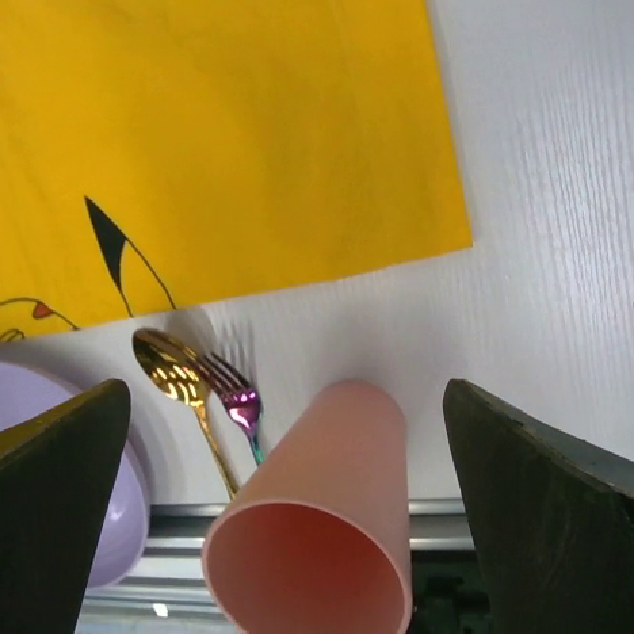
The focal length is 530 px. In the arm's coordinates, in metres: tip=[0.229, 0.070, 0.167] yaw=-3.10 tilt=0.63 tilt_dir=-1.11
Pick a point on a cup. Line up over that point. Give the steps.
Cup: at (305, 556)
Where the gripper would land: (368, 270)
Gap right in the image: about -0.012 m
Gap up in the image: about -0.127 m
Image right, in the arm's axes = (cos(yaw), sin(yaw)) = (cos(-3.10), sin(-3.10)) = (-0.999, -0.042)
Image up, in the arm's axes = (-sin(yaw), cos(yaw)) = (0.042, -0.999)
Move = gap right * image right + gap up * image up = -0.012 * (-0.999, -0.042) + (-0.127) * (0.042, -0.999) = (0.007, 0.127) m
Goal = tip + move = (0.229, 0.070) + (0.007, 0.127) = (0.236, 0.197) m
Length of the move = sqrt(0.007^2 + 0.127^2) = 0.127 m
Lined up before the move (within 0.02 m)? 0.127 >= 0.02, so no
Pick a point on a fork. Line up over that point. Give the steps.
Fork: at (236, 390)
Where the gripper would land: (368, 270)
Gap right in the image: about -0.078 m
Gap up in the image: about -0.082 m
Image right, in the arm's axes = (cos(yaw), sin(yaw)) = (cos(-3.10), sin(-3.10)) = (-0.999, -0.042)
Image up, in the arm's axes = (-sin(yaw), cos(yaw)) = (0.042, -0.999)
Move = gap right * image right + gap up * image up = -0.078 * (-0.999, -0.042) + (-0.082) * (0.042, -0.999) = (0.074, 0.085) m
Goal = tip + move = (0.229, 0.070) + (0.074, 0.085) = (0.303, 0.155) m
Length of the move = sqrt(0.074^2 + 0.085^2) = 0.113 m
Lined up before the move (within 0.02 m)? 0.113 >= 0.02, so no
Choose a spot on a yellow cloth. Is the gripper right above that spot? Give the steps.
Yellow cloth: at (73, 140)
Where the gripper would land: (368, 270)
Gap right in the image: about -0.177 m
Gap up in the image: about 0.067 m
Image right, in the arm's axes = (cos(yaw), sin(yaw)) = (cos(-3.10), sin(-3.10)) = (-0.999, -0.042)
Image up, in the arm's axes = (-sin(yaw), cos(yaw)) = (0.042, -0.999)
Move = gap right * image right + gap up * image up = -0.177 * (-0.999, -0.042) + 0.067 * (0.042, -0.999) = (0.180, -0.059) m
Goal = tip + move = (0.229, 0.070) + (0.180, -0.059) = (0.409, 0.011) m
Length of the move = sqrt(0.180^2 + (-0.059)^2) = 0.189 m
Lined up (within 0.02 m)? 0.189 >= 0.02, so no
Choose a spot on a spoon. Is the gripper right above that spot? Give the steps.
Spoon: at (172, 375)
Where the gripper would land: (368, 270)
Gap right in the image: about -0.116 m
Gap up in the image: about -0.072 m
Image right, in the arm's axes = (cos(yaw), sin(yaw)) = (cos(-3.10), sin(-3.10)) = (-0.999, -0.042)
Image up, in the arm's axes = (-sin(yaw), cos(yaw)) = (0.042, -0.999)
Move = gap right * image right + gap up * image up = -0.116 * (-0.999, -0.042) + (-0.072) * (0.042, -0.999) = (0.113, 0.077) m
Goal = tip + move = (0.229, 0.070) + (0.113, 0.077) = (0.342, 0.147) m
Length of the move = sqrt(0.113^2 + 0.077^2) = 0.137 m
Lined up (within 0.02 m)? 0.137 >= 0.02, so no
